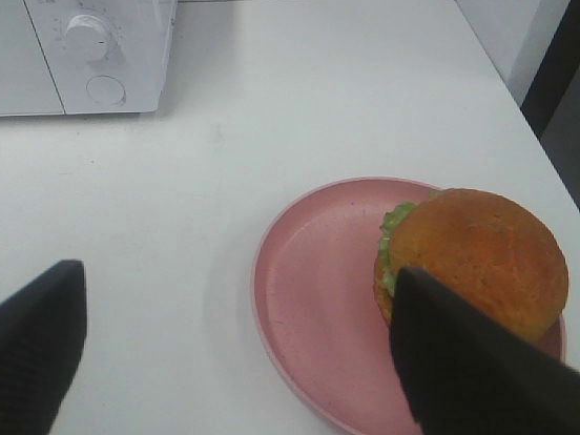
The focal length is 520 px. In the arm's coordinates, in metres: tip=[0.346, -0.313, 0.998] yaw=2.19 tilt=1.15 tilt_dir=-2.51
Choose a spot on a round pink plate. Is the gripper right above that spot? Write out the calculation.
Round pink plate: at (317, 298)
Where the gripper would land: below the picture
Error right in the picture ≈ 0.053 m
Error up in the picture ≈ 0.139 m
Picture right, in the arm's axes = (cos(yaw), sin(yaw)) = (cos(2.19), sin(2.19)) = (-0.580, 0.814)
Picture up, in the arm's axes = (-sin(yaw), cos(yaw)) = (-0.814, -0.580)
Move = error right × picture right + error up × picture up = 0.053 × (-0.580, 0.814) + 0.139 × (-0.814, -0.580) = (-0.144, -0.037) m
Target = tip + move = (0.346, -0.313) + (-0.144, -0.037) = (0.202, -0.350) m
Length of the move = √((-0.144)² + (-0.037)²) = 0.149 m
Lined up (within 0.02 m)? 0.149 ≥ 0.02, so no
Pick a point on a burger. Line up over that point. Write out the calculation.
Burger: at (480, 251)
Where the gripper would land: below the picture
Error right in the picture ≈ 0.134 m
Error up in the picture ≈ 0.112 m
Picture right, in the arm's axes = (cos(yaw), sin(yaw)) = (cos(2.19), sin(2.19)) = (-0.580, 0.814)
Picture up, in the arm's axes = (-sin(yaw), cos(yaw)) = (-0.814, -0.580)
Move = error right × picture right + error up × picture up = 0.134 × (-0.580, 0.814) + 0.112 × (-0.814, -0.580) = (-0.169, 0.044) m
Target = tip + move = (0.346, -0.313) + (-0.169, 0.044) = (0.177, -0.269) m
Length of the move = √((-0.169)² + 0.044²) = 0.175 m
Lined up before moving (within 0.02 m)? 0.175 ≥ 0.02, so no
